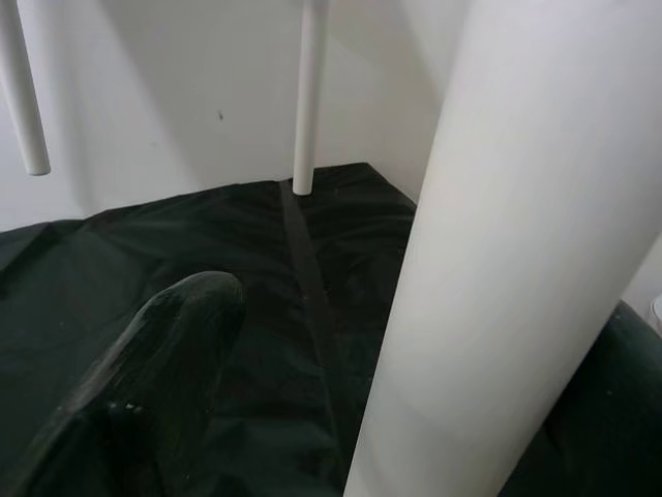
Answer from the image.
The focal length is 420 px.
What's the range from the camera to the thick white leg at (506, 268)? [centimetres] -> 5.9 cm
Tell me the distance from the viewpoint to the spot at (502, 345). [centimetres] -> 6.2 cm
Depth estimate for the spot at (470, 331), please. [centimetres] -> 6.3 cm
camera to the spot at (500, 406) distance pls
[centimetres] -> 6.5 cm
